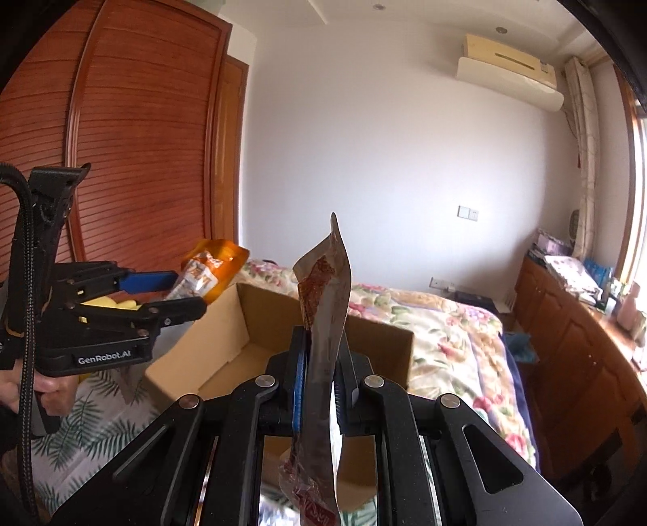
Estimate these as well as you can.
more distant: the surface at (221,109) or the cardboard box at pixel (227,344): surface at (221,109)
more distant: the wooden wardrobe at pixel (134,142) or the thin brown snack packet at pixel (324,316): wooden wardrobe
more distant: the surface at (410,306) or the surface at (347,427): surface at (410,306)
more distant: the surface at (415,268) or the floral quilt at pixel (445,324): surface at (415,268)
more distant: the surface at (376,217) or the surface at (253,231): surface at (253,231)
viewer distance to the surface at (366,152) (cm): 168.3
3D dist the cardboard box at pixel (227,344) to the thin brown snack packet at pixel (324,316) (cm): 35.0
